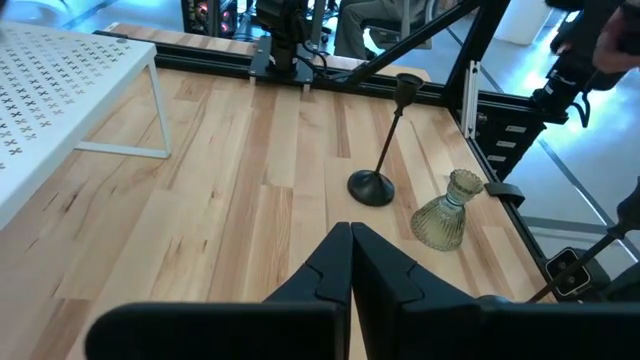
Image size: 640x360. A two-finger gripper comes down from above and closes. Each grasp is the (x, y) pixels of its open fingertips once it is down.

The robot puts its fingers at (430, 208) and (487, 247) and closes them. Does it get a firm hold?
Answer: No

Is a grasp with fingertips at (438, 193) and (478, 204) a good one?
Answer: Yes

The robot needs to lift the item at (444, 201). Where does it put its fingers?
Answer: [[430, 181], [481, 214]]

